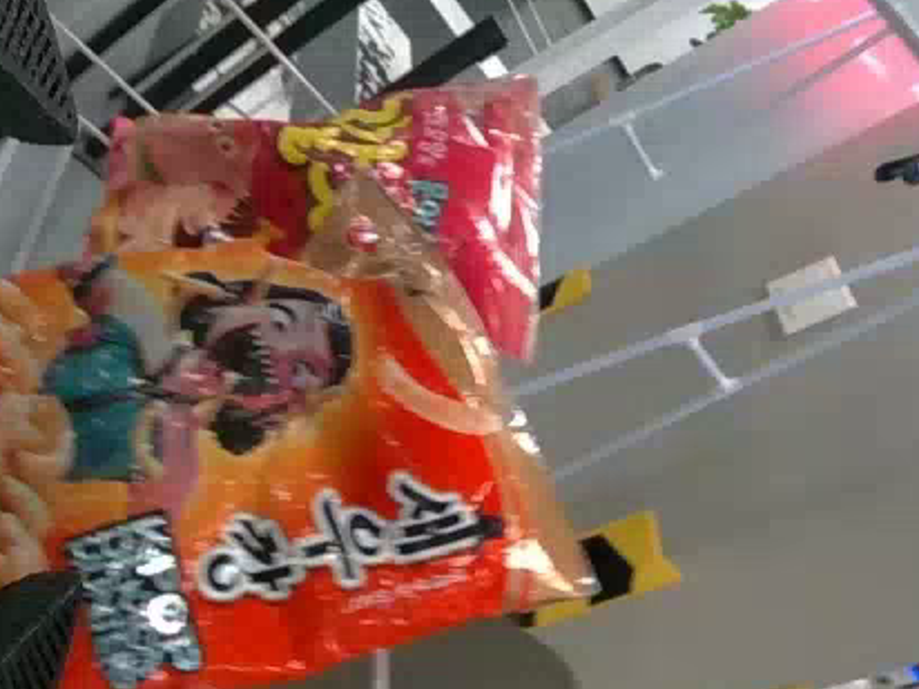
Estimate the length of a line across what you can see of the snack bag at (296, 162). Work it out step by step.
Real span ≈ 19.2 cm
Edges: (118, 119), (538, 221)
Apparent span = sqrt((538 - 118)^2 + (221 - 119)^2) = 432 px
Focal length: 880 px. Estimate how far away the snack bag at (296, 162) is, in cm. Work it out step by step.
Distance from the camera = focal length * real span / apparent span = 880 * 19.2 / 432 = 39.1 cm
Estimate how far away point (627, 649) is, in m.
1.681
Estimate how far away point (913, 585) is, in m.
1.526
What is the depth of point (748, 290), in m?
1.619
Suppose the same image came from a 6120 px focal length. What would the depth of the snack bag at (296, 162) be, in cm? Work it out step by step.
Distance from the camera = focal length * real span / apparent span = 6120 * 19.2 / 432 = 272.0 cm
